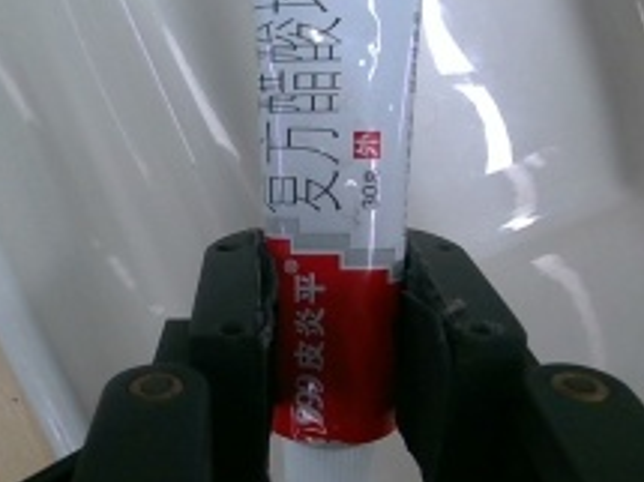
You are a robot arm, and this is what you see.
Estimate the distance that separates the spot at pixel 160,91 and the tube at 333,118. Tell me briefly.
approx 0.143 m

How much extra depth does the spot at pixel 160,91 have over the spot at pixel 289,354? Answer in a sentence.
The gap is 0.118 m.

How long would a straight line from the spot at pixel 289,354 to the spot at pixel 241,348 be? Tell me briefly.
Roughly 0.020 m in a straight line.

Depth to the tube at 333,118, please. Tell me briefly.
About 0.085 m from the camera.

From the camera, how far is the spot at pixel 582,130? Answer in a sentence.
It's about 0.216 m away.

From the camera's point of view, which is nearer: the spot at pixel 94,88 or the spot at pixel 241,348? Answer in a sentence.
That would be the spot at pixel 241,348.

